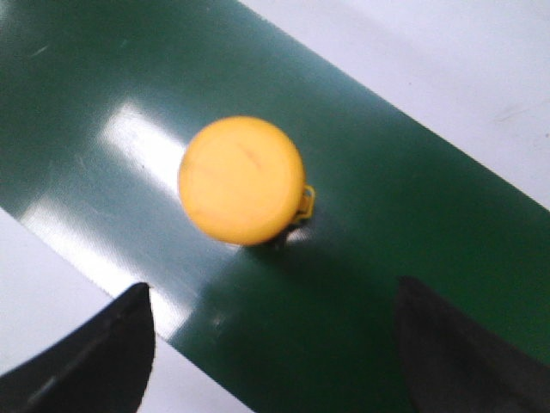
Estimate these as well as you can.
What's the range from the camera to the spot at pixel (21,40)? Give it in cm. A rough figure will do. 22
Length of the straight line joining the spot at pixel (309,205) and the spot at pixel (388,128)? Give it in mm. 54
